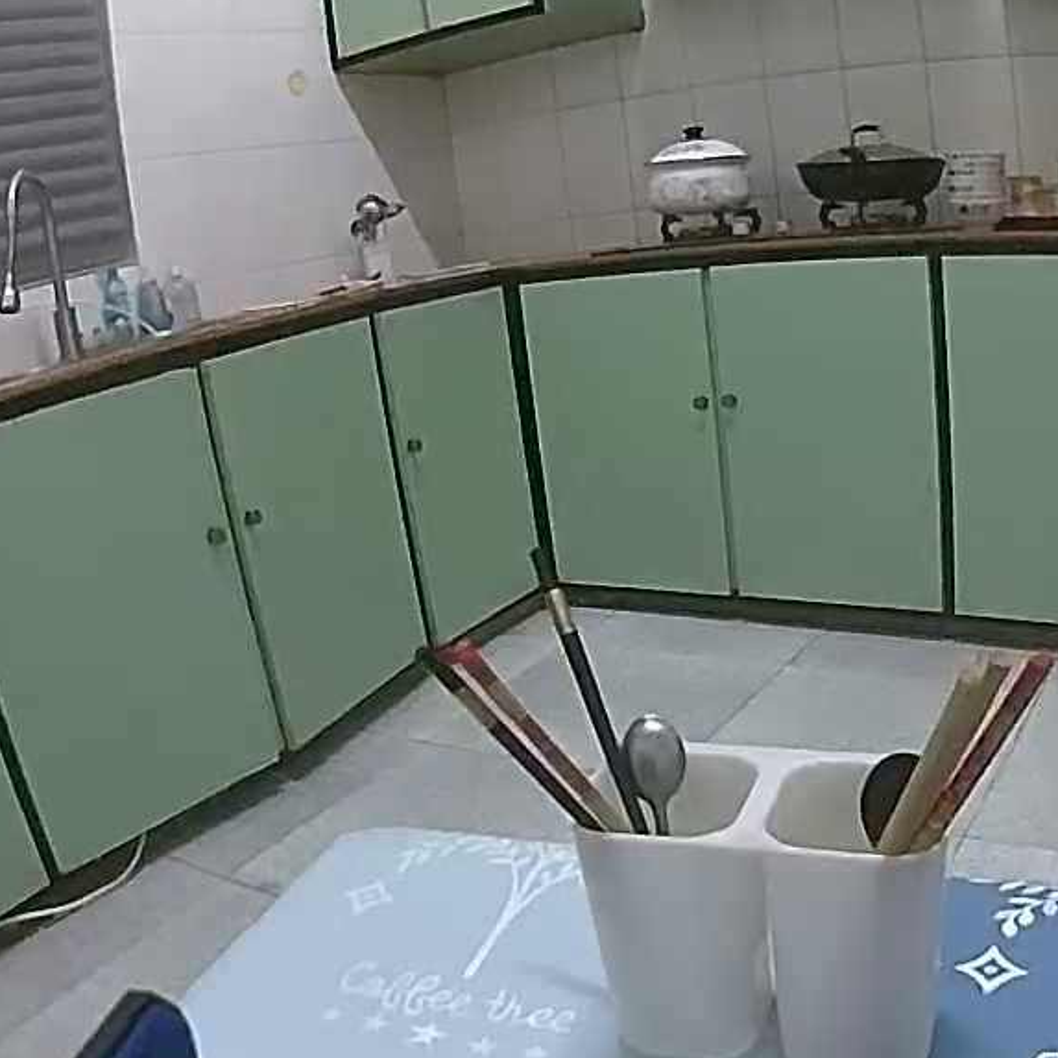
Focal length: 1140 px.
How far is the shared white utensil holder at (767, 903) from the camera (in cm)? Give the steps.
Real span ≈ 14.1 cm
Opposite edges: (588, 895), (940, 925)
Apparent span = √((940 - 588)² + (925 - 895)²) = 353 px
Depth = focal length · real span / apparent span = 1140 · 14.1 / 353 = 45.5 cm
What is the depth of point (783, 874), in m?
0.42
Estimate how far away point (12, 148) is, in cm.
175.3
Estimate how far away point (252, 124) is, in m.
2.25
